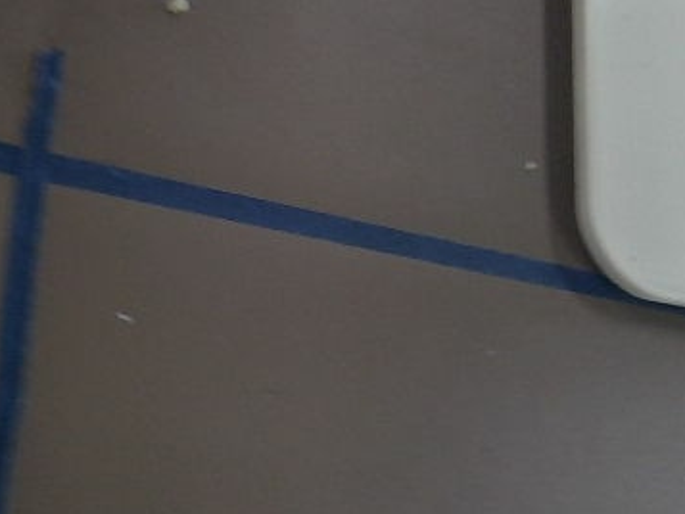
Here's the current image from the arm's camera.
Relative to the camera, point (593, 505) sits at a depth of 34.5 cm.
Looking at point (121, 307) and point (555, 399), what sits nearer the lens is point (121, 307).
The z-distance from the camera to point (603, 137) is 38.0 cm.
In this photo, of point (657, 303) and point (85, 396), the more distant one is point (657, 303).
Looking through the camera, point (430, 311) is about 33.2 cm away.
